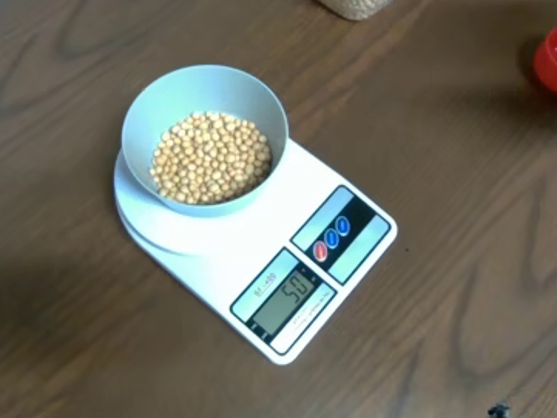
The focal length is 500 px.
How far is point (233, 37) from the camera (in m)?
0.499
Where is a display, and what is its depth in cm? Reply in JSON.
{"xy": [272, 315], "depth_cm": 38.7}
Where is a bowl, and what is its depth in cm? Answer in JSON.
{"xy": [201, 87], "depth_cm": 39.4}
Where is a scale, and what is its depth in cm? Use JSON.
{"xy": [272, 261], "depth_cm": 39.7}
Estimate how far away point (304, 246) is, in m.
0.402
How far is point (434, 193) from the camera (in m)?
0.438
